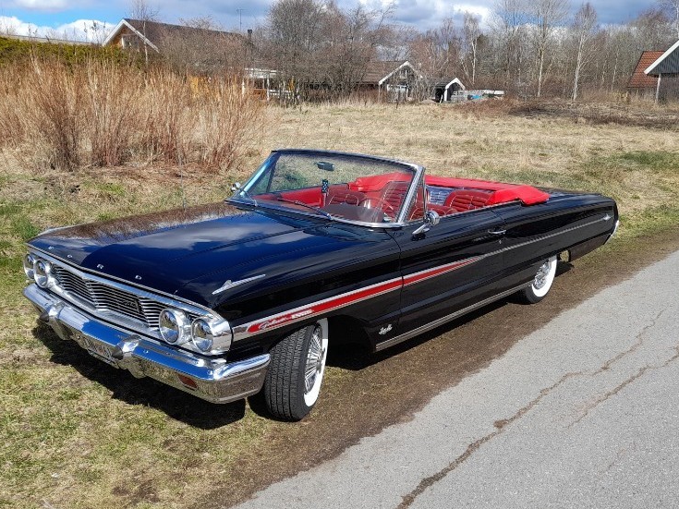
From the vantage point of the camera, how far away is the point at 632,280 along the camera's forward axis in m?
6.80

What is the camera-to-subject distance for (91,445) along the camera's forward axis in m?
3.37

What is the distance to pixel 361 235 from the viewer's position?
4124 mm

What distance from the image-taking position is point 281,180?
4.97 m

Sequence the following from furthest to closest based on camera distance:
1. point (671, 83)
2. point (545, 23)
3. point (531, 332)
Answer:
1. point (545, 23)
2. point (671, 83)
3. point (531, 332)

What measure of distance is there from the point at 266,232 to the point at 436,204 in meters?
1.97

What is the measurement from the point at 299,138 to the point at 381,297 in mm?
12010

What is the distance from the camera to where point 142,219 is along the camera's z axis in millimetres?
4441

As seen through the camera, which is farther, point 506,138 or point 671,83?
point 671,83

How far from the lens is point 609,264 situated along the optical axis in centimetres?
744

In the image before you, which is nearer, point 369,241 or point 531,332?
point 369,241

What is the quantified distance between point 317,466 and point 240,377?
59 centimetres

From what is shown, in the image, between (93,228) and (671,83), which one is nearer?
(93,228)

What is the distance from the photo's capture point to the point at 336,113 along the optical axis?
26080 mm

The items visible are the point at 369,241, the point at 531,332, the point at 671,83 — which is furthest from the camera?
the point at 671,83

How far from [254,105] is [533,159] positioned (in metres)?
6.97

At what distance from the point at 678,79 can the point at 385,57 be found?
18.7 m

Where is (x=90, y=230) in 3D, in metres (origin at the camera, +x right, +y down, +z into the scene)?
(-1.52, -0.15, 4.13)

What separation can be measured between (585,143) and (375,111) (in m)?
11.6

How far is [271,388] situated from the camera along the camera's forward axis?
3.56 meters

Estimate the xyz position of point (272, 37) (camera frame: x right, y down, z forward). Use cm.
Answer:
(-389, -1271, 3938)

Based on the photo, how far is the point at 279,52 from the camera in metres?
37.2

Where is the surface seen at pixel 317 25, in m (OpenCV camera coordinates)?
(-1.34, -13.86, 40.67)
